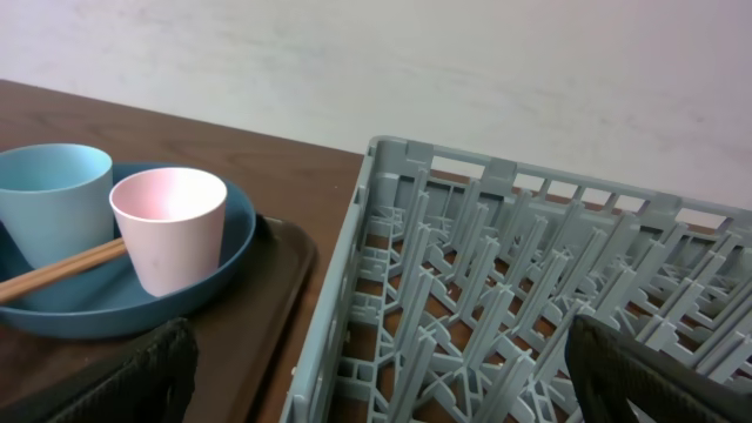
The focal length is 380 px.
Imagine someone sliding the brown serving tray located at (239, 323) over to the dark-blue plate located at (68, 317). Right or left, in the image? Answer: left
I need the pink cup located at (168, 200) at the light-blue cup located at (55, 175). Do I move it left or right in the picture? Answer: left
On the screen, to get to the pink cup located at (168, 200), which vertical direction does the dark-blue plate located at (68, 317) need to take? Answer: up
